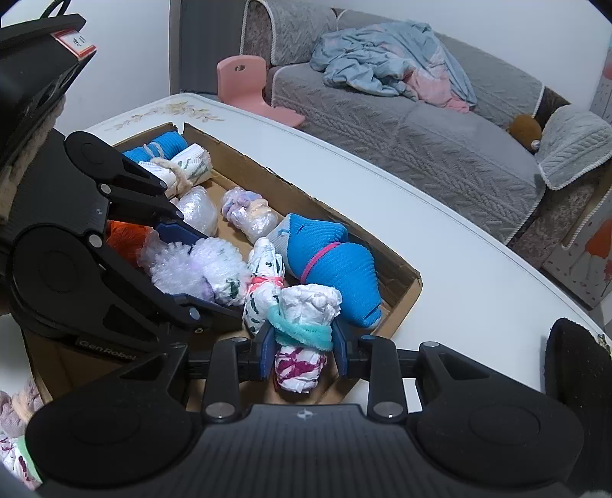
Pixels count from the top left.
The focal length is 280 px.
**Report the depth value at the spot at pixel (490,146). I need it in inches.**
About 31.5 inches

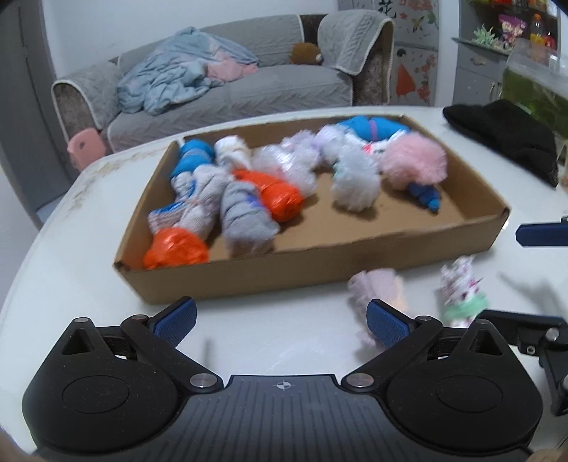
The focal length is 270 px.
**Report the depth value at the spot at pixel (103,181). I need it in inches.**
About 15.2 inches

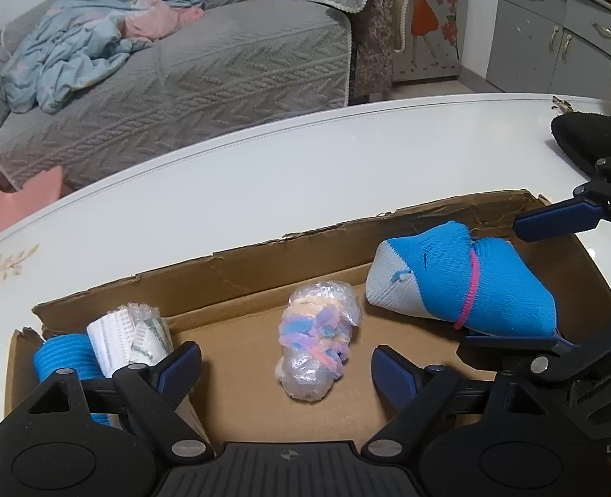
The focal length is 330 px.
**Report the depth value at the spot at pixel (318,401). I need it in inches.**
About 6.1 inches

